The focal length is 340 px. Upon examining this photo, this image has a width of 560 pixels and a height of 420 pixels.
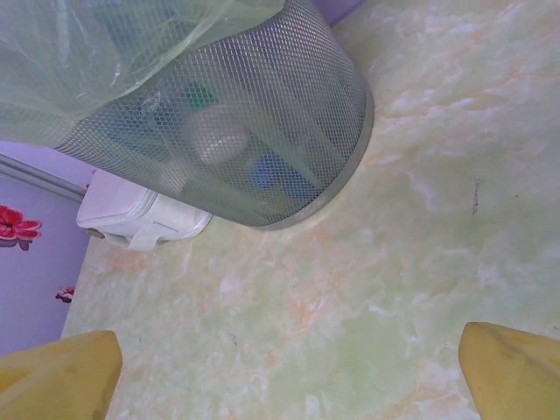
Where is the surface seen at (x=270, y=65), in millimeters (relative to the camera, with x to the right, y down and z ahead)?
(-8, -98, 229)

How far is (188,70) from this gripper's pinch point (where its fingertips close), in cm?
16.9

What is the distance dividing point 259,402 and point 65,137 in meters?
0.253

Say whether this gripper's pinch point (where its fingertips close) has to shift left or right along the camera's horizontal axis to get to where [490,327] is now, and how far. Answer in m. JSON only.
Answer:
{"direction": "right", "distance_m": 0.050}

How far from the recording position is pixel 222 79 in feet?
0.700

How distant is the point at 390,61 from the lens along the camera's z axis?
1.133 feet

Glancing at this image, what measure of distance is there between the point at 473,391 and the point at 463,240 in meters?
0.164

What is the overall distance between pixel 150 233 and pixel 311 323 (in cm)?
25.5

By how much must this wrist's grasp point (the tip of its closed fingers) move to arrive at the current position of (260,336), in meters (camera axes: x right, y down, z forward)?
(-0.022, 0.081, 0.225)

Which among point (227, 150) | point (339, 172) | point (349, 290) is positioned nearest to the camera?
point (227, 150)

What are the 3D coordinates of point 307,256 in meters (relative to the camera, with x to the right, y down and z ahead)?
(0.023, 0.043, 0.318)

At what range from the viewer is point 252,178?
0.279m

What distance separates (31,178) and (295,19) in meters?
0.759

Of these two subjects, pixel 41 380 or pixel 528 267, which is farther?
pixel 528 267

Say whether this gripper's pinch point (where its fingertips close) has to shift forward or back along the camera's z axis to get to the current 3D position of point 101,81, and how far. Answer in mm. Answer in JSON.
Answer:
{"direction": "forward", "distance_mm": 83}

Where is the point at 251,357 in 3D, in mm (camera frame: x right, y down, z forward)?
(-29, 136, 315)

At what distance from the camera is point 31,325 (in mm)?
674

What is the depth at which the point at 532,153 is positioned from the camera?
0.224 metres

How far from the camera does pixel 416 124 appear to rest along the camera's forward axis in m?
0.295

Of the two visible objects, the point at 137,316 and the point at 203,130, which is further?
the point at 137,316

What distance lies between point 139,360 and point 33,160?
0.548 metres

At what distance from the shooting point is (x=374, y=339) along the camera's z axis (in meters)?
0.246

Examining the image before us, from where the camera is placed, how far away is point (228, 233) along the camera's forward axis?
1.359 feet

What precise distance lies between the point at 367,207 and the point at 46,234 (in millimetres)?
753

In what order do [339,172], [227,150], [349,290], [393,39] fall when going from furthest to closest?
[393,39] → [339,172] → [349,290] → [227,150]

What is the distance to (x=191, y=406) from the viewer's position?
343mm
